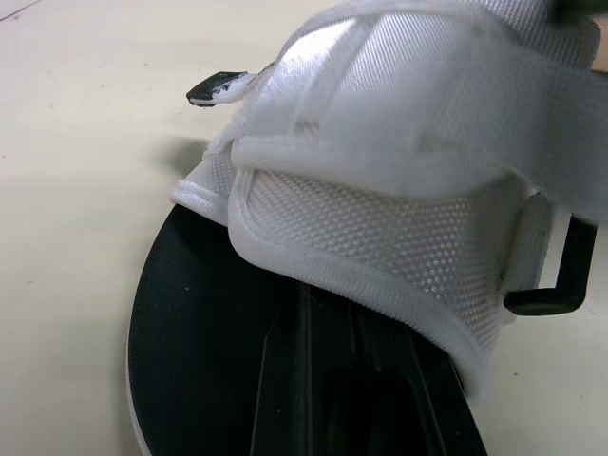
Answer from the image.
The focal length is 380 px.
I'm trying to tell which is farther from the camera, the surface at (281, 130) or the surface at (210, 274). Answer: surface at (210, 274)
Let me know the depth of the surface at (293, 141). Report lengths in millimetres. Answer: 73
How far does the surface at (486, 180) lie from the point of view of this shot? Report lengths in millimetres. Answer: 72
